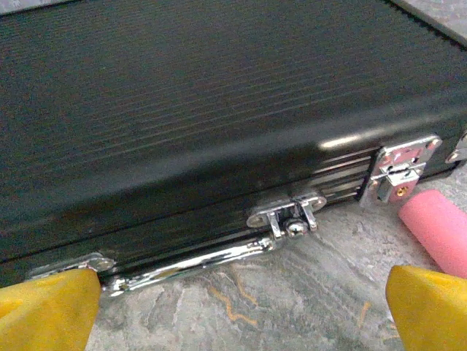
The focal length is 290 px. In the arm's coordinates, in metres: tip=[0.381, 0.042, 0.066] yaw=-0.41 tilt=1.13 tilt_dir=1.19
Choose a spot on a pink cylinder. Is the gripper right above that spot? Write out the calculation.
Pink cylinder: at (432, 217)
Spot straight below the gripper: (248, 318)
Offset right in the picture ≈ 0.087 m
Offset up in the picture ≈ 0.037 m
Picture right, in the arm's axes = (cos(yaw), sin(yaw)) = (cos(-0.41), sin(-0.41)) = (0.917, -0.399)
Picture up, in the arm's axes = (-sin(yaw), cos(yaw)) = (0.399, 0.917)
Move = offset right × picture right + offset up × picture up = 0.087 × (0.917, -0.399) + 0.037 × (0.399, 0.917) = (0.095, -0.001) m
Goal = tip + move = (0.381, 0.042) + (0.095, -0.001) = (0.476, 0.041) m
Length of the move = √(0.095² + (-0.001)²) = 0.095 m
Lined up (within 0.02 m)? 0.095 ≥ 0.02, so no
